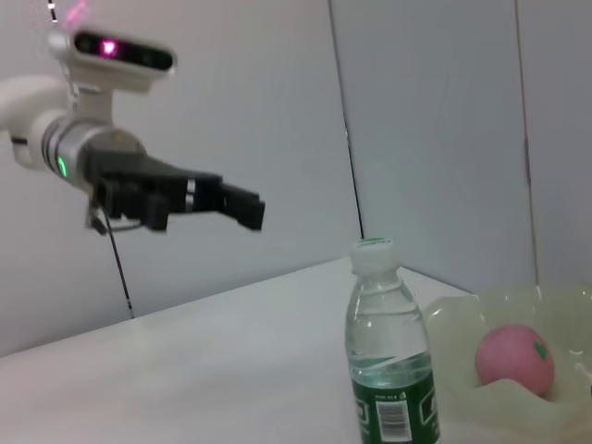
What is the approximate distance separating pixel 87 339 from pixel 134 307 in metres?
0.104

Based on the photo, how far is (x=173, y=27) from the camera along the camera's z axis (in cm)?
82.9

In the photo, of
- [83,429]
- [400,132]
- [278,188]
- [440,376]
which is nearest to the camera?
[440,376]

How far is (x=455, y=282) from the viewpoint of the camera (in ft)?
2.528

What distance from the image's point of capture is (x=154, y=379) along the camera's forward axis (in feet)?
2.112

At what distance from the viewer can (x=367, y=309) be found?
1.270ft

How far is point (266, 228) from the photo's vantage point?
0.936 meters

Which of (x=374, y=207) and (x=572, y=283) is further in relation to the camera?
(x=374, y=207)

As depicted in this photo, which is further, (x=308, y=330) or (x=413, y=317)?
(x=308, y=330)

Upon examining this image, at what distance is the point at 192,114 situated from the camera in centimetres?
86.2

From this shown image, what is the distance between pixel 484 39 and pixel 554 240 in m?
0.225

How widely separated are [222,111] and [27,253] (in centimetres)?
35.3

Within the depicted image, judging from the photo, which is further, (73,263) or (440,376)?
(73,263)

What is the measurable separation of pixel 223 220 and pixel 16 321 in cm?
33.1

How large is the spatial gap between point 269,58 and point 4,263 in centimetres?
49.1

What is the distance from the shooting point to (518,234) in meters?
0.631

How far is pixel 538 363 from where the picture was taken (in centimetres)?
46.5

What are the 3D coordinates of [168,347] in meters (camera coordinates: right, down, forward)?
(-0.173, 0.161, 0.728)

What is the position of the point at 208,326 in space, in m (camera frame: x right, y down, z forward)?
(-0.129, 0.142, 0.774)

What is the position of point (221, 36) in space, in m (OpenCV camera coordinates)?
(-0.122, -0.282, 0.851)

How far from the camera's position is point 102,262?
85.9 cm

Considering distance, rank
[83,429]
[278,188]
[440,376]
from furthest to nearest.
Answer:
[278,188]
[83,429]
[440,376]

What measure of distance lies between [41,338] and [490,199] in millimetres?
657
